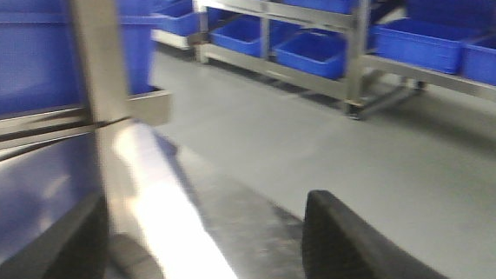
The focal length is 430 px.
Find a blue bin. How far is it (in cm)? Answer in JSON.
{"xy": [418, 43], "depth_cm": 212.1}
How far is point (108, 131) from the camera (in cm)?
68.2
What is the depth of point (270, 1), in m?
2.769
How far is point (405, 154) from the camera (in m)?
2.148
